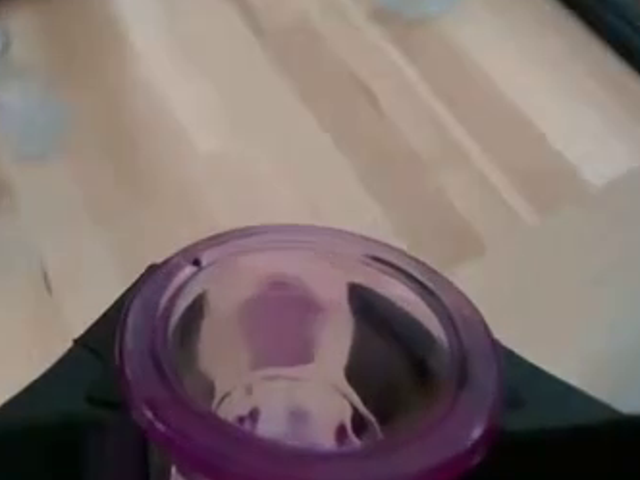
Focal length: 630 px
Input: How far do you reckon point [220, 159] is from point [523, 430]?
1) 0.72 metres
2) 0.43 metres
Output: 2)
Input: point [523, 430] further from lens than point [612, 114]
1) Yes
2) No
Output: 2)
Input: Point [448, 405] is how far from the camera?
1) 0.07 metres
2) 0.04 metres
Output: 1)
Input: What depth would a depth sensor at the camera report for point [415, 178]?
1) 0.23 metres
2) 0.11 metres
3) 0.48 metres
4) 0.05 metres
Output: 3)
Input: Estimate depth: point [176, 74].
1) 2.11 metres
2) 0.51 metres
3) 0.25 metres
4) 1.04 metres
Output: 2)
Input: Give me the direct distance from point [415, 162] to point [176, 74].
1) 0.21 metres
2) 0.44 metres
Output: 1)
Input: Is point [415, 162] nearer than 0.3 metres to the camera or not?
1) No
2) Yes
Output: 1)
